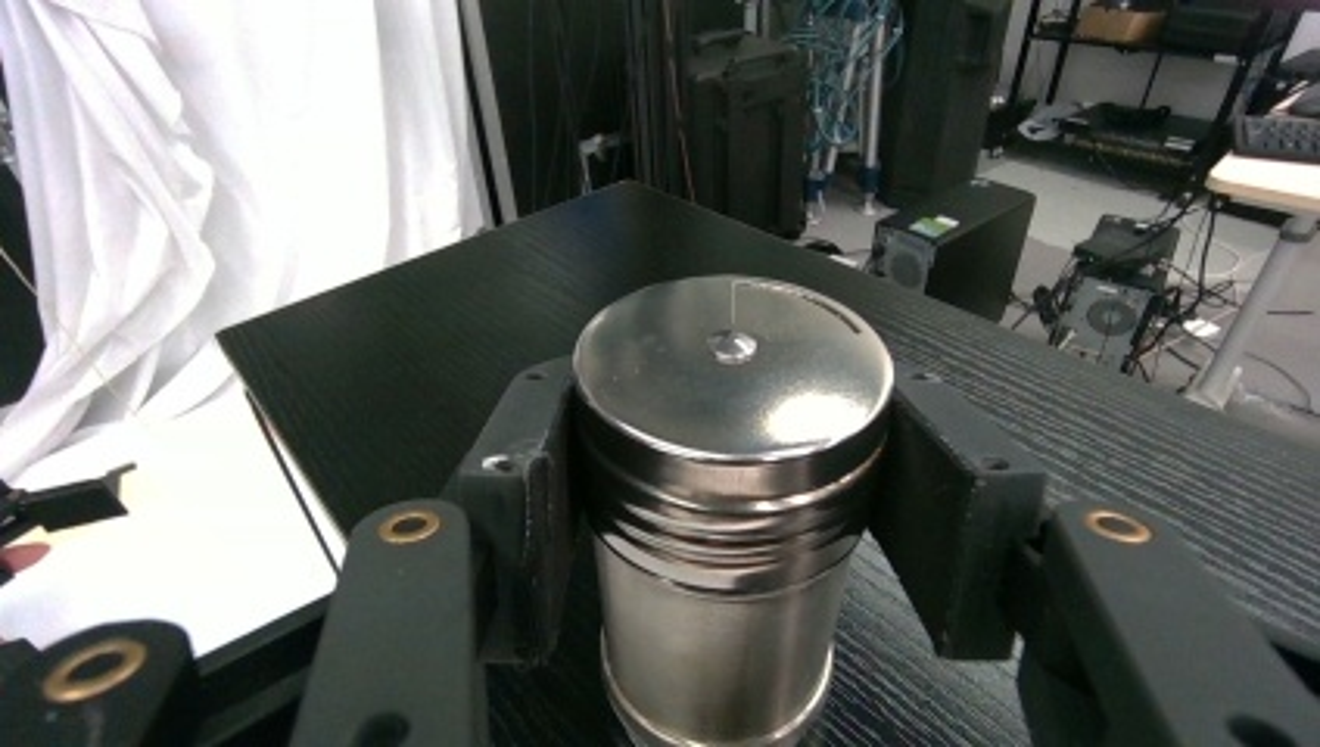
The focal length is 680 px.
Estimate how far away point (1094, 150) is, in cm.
246.5
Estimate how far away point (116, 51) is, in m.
1.28
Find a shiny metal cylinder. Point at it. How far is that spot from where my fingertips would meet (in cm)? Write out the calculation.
Where the fingertips would meet: pixel (713, 411), depth ≈ 11.2 cm
Shiny metal cylinder: pixel (736, 371), depth ≈ 7.1 cm
Forward = object depth - fingertip depth = 7.1 - 11.2 = -4.1 cm
Right of the fingertips ≈ -0.1 cm
Down from the fingertips ≈ -0.6 cm
Total distance = √(forward² + right² + down²) = √((-4.1)² + (-0.1)² + (-0.6)²) = 4.1 cm
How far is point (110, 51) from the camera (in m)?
1.28
